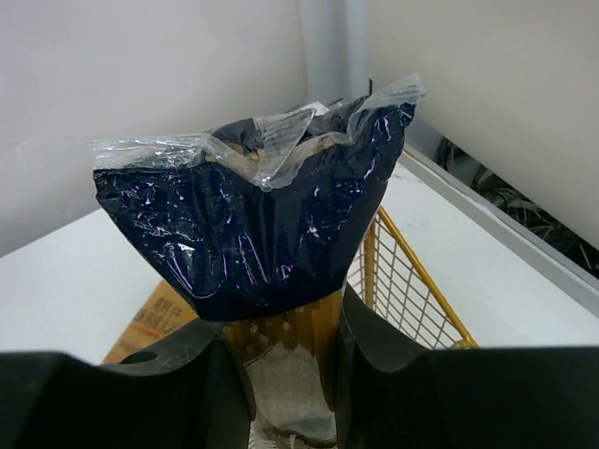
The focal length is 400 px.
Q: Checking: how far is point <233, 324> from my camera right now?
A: 9.1 centimeters
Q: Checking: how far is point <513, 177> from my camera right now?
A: 49.6 centimeters
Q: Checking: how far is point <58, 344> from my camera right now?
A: 43.6 centimeters
